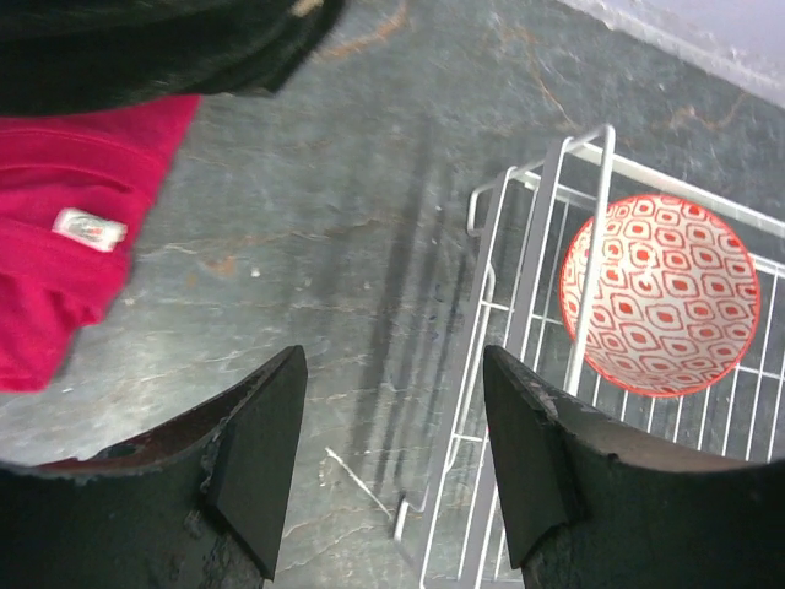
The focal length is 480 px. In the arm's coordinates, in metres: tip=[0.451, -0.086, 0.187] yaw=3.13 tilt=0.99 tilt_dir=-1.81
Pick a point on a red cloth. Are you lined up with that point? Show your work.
Red cloth: pixel (99, 165)
Going straight down, the gripper lands at: (311, 342)
Gap right in the picture ≈ -0.118 m
Gap up in the picture ≈ 0.099 m
Picture right, in the arm's axes = (cos(yaw), sin(yaw)) = (cos(3.13), sin(3.13)) = (-1.000, 0.012)
Picture up, in the arm's axes = (-sin(yaw), cos(yaw)) = (-0.012, -1.000)
Move = gap right · picture right + gap up · picture up = -0.118 · (-1.000, 0.012) + 0.099 · (-0.012, -1.000) = (0.117, -0.100) m
New position = tip + move = (0.451, -0.086) + (0.117, -0.100) = (0.568, -0.186) m
Length of the move = √(0.117² + (-0.100)²) = 0.154 m
Lined up (within 0.02 m)? 0.154 ≥ 0.02, so no
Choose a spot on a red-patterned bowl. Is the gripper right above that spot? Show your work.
Red-patterned bowl: pixel (677, 301)
Going straight down, the gripper lands at: (311, 342)
Gap right in the picture ≈ 0.245 m
Gap up in the picture ≈ 0.026 m
Picture right, in the arm's axes = (cos(yaw), sin(yaw)) = (cos(3.13), sin(3.13)) = (-1.000, 0.012)
Picture up, in the arm's axes = (-sin(yaw), cos(yaw)) = (-0.012, -1.000)
Move = gap right · picture right + gap up · picture up = 0.245 · (-1.000, 0.012) + 0.026 · (-0.012, -1.000) = (-0.245, -0.023) m
New position = tip + move = (0.451, -0.086) + (-0.245, -0.023) = (0.206, -0.109) m
Length of the move = √((-0.245)² + (-0.023)²) = 0.246 m
Lined up (within 0.02 m)? 0.246 ≥ 0.02, so no
